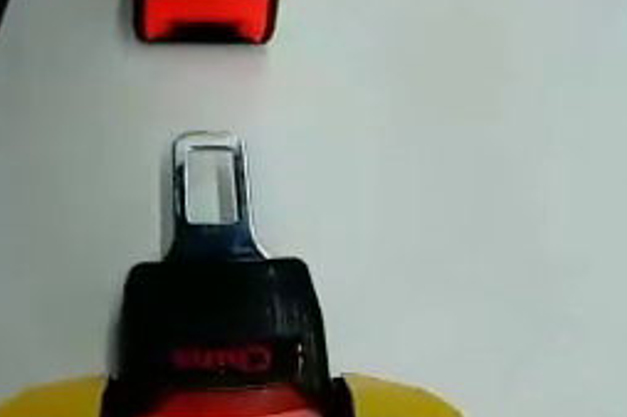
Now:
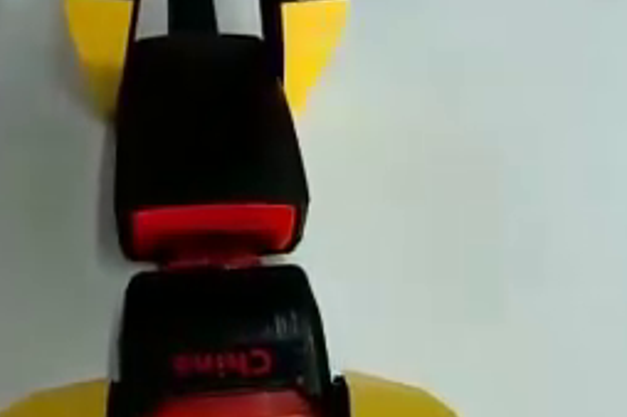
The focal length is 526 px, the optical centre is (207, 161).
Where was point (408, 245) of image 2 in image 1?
[368, 56]
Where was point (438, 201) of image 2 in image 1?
[396, 30]
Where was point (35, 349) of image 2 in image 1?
[51, 103]
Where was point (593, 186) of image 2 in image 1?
[544, 50]
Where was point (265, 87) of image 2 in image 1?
out of view
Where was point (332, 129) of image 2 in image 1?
out of view
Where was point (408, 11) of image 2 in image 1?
out of view
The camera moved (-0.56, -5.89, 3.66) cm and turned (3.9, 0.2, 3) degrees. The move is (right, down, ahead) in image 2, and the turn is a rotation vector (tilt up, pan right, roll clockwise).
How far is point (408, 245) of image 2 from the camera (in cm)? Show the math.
In image 1: (368, 56)
Lens distortion: too large to triangulate
Estimated depth ≈ 16.3 cm
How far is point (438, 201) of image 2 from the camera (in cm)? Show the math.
In image 1: (396, 30)
Lens distortion: too large to triangulate
Estimated depth ≈ 17.3 cm
